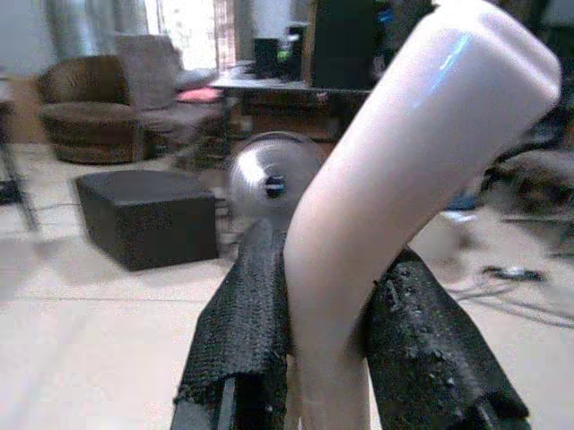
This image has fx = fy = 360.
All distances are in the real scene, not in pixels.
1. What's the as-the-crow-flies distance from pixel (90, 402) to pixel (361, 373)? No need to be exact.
106 cm.
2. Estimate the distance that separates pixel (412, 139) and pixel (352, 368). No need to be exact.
5 cm.
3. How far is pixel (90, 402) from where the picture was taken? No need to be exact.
90 cm.
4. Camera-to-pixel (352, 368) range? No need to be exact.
8 cm.
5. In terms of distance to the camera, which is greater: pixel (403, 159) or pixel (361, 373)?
Pixel (361, 373).
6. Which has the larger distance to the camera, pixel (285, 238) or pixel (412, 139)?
Pixel (285, 238).
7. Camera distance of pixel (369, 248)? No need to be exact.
6 cm.
